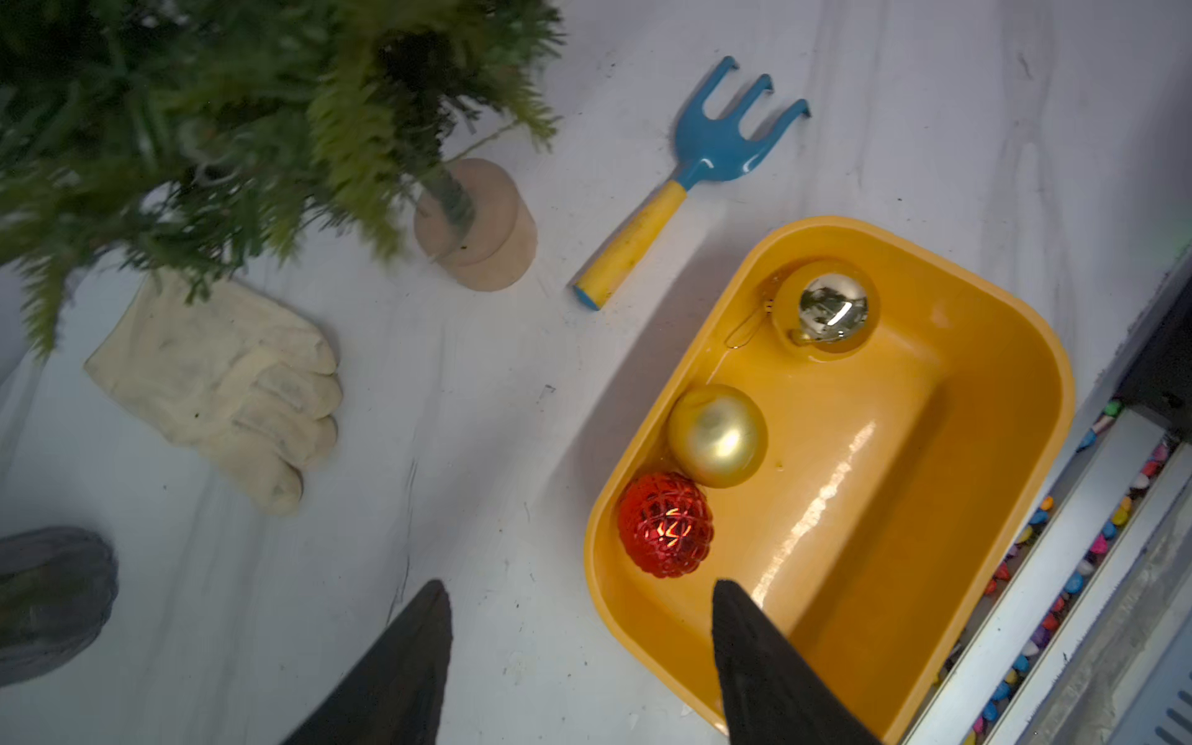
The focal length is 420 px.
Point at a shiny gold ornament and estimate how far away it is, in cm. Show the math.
Position in the image: (717, 438)
Endpoints: (672, 451), (764, 420)
Apparent span = √((764 - 672)² + (451 - 420)²) = 97 px
True span ≈ 5.4 cm
Depth = focal length · true span / apparent span = 420 · 5.4 / 97 = 23.4 cm
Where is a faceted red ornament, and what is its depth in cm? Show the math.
Position in the image: (664, 523)
Endpoints: (618, 528), (711, 522)
Apparent span = √((711 - 618)² + (528 - 522)²) = 93 px
True span ≈ 5.2 cm
Depth = focal length · true span / apparent span = 420 · 5.2 / 93 = 23.5 cm
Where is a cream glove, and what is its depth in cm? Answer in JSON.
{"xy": [221, 368], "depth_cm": 35.2}
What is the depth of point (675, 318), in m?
0.30
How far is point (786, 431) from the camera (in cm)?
27.6
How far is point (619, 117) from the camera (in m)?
0.34
